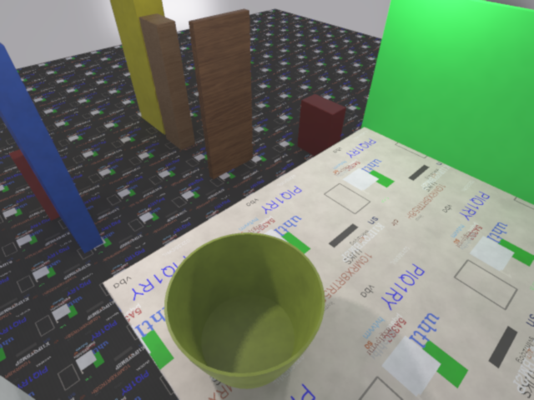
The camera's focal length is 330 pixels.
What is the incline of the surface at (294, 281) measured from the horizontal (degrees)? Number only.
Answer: 78
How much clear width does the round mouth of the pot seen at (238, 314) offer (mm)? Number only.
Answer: 250
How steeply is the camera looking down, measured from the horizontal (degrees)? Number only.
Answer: 43
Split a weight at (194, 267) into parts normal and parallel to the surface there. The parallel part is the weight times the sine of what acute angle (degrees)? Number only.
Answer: 80
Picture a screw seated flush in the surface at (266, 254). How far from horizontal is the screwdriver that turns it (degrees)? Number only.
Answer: 12
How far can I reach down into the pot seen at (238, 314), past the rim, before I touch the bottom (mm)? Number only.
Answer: 158
